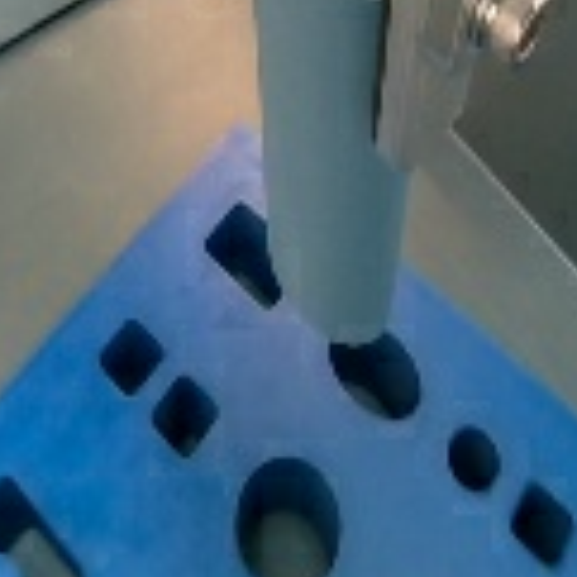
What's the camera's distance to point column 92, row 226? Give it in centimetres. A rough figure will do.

approx. 42 cm

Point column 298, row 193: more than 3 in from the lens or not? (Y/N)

Y

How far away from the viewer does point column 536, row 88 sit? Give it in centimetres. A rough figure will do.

approx. 42 cm

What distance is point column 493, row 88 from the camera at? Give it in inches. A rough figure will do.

approx. 17 in

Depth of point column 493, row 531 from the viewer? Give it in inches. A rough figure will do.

approx. 12 in

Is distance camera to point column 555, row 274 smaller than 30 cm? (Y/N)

N

